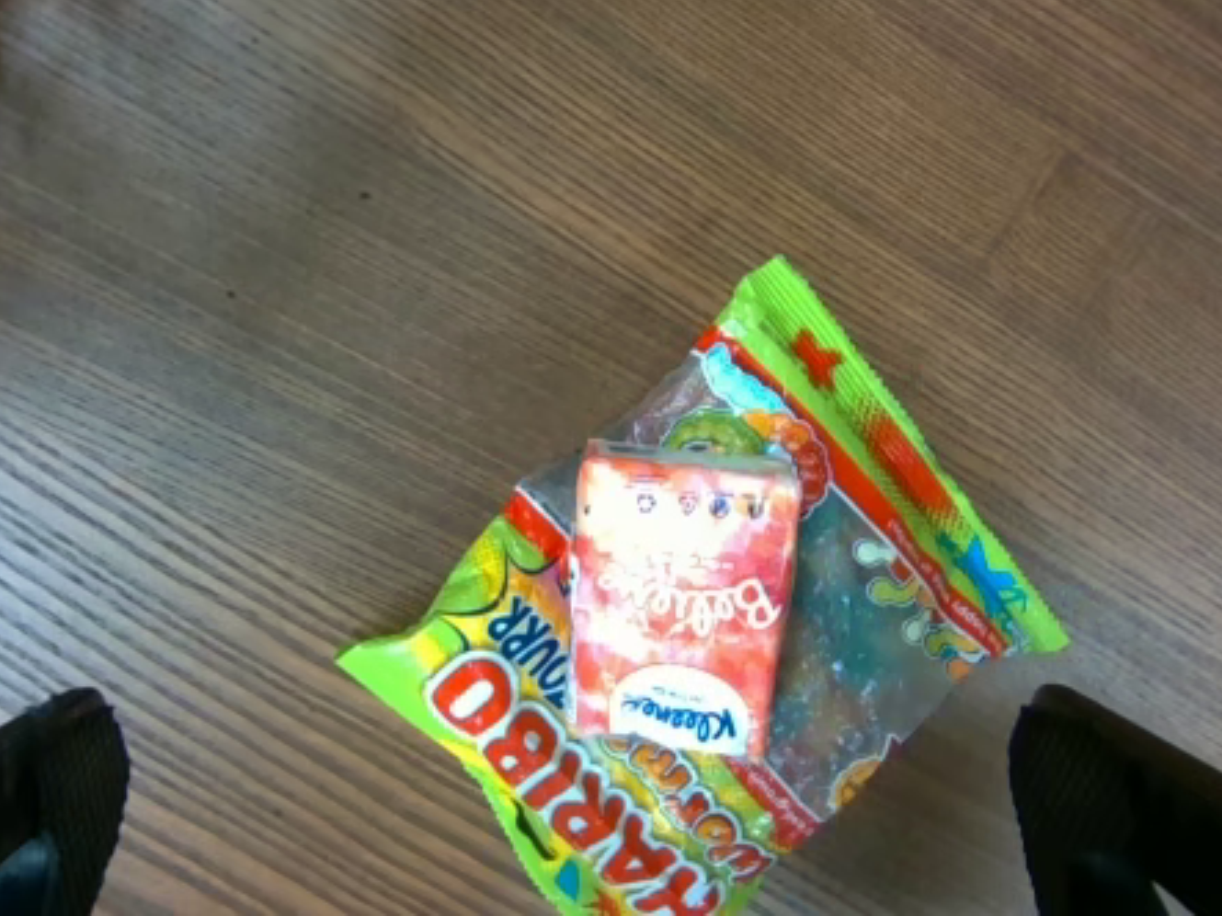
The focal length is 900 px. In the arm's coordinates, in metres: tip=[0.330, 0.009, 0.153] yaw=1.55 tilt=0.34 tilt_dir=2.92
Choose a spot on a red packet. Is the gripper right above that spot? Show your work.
Red packet: at (685, 544)
Where the gripper would land: (529, 464)
Offset right in the image ≈ 0.035 m
Offset up in the image ≈ -0.010 m
Image right, in the arm's axes = (cos(yaw), sin(yaw)) = (cos(1.55), sin(1.55)) = (0.021, 1.000)
Image up, in the arm's axes = (-sin(yaw), cos(yaw)) = (-1.000, 0.021)
Move = offset right × image right + offset up × image up = 0.035 × (0.021, 1.000) + (-0.010) × (-1.000, 0.021) = (0.011, 0.035) m
Goal = tip + move = (0.330, 0.009) + (0.011, 0.035) = (0.341, 0.044) m
Distance to move = √(0.011² + 0.035²) = 0.037 m
Lined up (within 0.02 m)? 0.037 ≥ 0.02, so no
